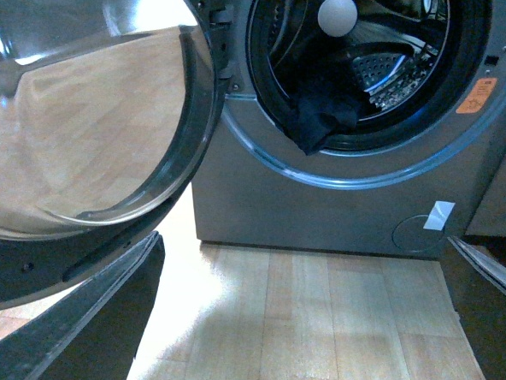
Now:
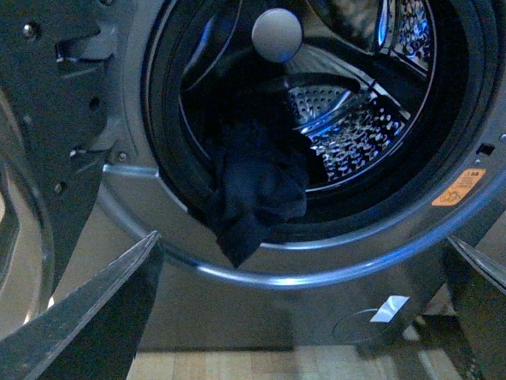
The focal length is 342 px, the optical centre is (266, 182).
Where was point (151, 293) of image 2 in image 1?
on the gripper
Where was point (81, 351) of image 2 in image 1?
on the gripper
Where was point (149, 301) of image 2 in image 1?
on the gripper
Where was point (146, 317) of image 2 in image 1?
on the gripper
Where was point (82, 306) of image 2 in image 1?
on the gripper
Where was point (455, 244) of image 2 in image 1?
on the gripper
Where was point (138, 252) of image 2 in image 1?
on the gripper
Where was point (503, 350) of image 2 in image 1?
on the gripper
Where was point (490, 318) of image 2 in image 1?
on the gripper
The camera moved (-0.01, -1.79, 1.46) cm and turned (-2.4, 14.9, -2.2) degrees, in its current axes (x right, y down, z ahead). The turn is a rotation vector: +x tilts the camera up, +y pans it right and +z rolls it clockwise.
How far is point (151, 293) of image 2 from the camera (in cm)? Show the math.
Same point in image 1: it moves with the camera, so can't triangulate
Estimated depth ~ 9.2 cm
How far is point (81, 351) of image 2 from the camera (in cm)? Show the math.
Same point in image 1: it moves with the camera, so can't triangulate
Estimated depth ~ 6.4 cm
